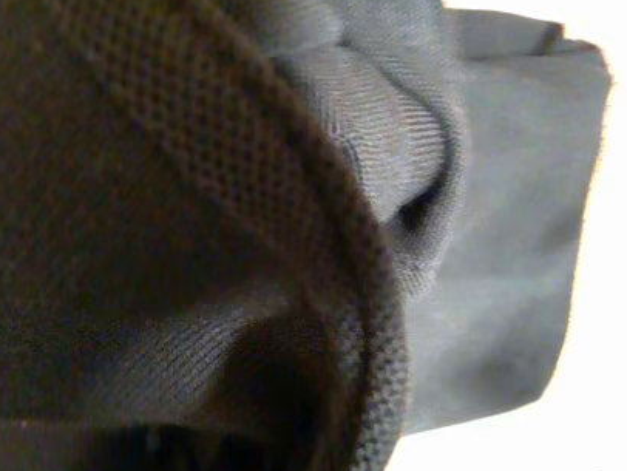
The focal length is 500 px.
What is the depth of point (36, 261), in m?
0.06
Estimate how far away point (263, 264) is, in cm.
6.4
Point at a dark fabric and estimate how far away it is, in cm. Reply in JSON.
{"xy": [487, 323], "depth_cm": 23.1}
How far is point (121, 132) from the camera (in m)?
0.06
